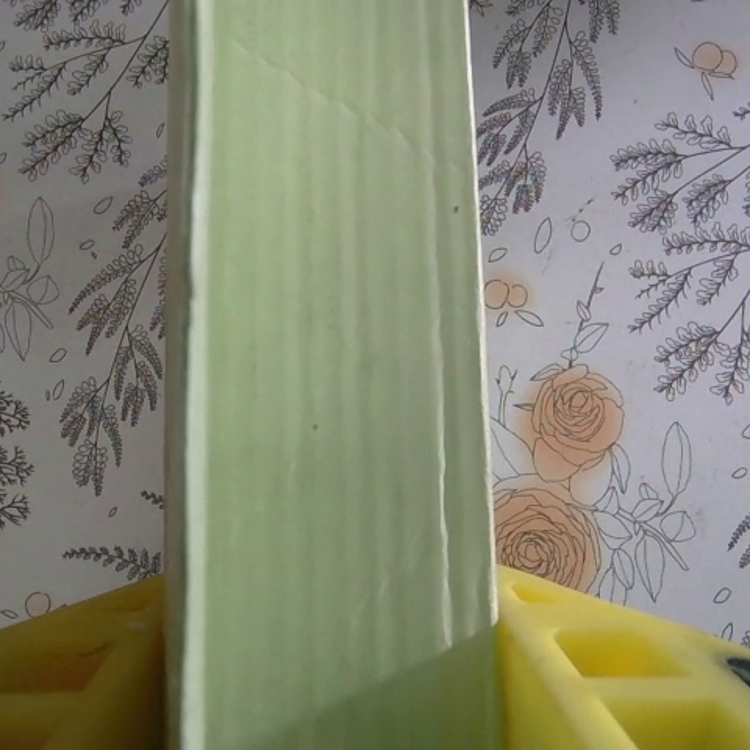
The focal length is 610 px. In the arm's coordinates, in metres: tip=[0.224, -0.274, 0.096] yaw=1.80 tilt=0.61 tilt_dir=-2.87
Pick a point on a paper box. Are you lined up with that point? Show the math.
Paper box: at (332, 392)
Where the gripper would land if lowered vertically: (332, 598)
Offset right in the picture ≈ 0.001 m
Offset up in the picture ≈ 0.028 m
Picture right, in the arm's axes = (cos(yaw), sin(yaw)) = (cos(1.80), sin(1.80)) = (-0.227, 0.974)
Picture up, in the arm's axes = (-sin(yaw), cos(yaw)) = (-0.974, -0.227)
Move = offset right * picture right + offset up * picture up = 0.001 * (-0.227, 0.974) + 0.028 * (-0.974, -0.227) = (-0.027, -0.005) m
New position = tip + move = (0.224, -0.274) + (-0.027, -0.005) = (0.197, -0.279) m
Length of the move = sqrt((-0.027)^2 + (-0.005)^2) = 0.027 m
Lined up (within 0.02 m)? 0.027 >= 0.02, so no
